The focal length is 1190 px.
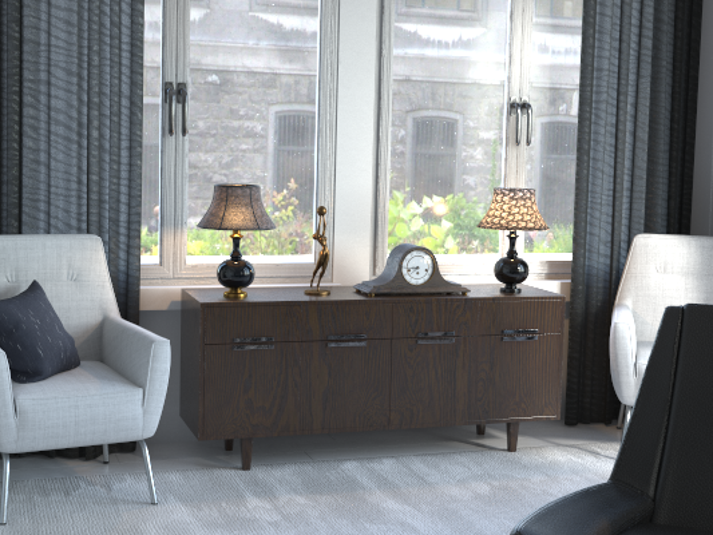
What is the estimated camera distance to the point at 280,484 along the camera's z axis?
159 inches

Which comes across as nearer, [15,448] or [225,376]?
[15,448]

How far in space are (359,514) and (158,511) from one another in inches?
24.7

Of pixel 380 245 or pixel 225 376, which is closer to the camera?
pixel 225 376

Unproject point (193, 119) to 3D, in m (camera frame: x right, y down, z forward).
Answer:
(-0.62, -0.56, 4.49)

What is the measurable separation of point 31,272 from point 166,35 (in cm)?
102

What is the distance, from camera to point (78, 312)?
13.6 ft

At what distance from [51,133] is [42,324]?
2.48 feet

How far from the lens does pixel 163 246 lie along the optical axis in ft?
14.7

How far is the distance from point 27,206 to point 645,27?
2.58m

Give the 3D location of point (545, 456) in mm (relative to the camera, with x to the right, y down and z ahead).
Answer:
(714, 716, 4481)

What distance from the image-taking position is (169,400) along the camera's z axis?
4.56 m

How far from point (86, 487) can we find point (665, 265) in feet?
8.04

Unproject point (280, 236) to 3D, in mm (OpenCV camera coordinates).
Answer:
(-298, -124, 4649)

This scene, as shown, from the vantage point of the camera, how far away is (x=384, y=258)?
4769mm

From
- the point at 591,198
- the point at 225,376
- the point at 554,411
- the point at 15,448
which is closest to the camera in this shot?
the point at 15,448

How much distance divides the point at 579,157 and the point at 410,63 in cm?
80

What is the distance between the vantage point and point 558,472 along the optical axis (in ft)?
14.0

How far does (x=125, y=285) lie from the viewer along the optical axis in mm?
4348

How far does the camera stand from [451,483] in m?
4.12

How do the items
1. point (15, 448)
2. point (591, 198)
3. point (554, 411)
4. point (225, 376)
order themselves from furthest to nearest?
1. point (591, 198)
2. point (554, 411)
3. point (225, 376)
4. point (15, 448)

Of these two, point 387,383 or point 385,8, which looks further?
point 385,8

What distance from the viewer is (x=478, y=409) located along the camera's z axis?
14.5 ft
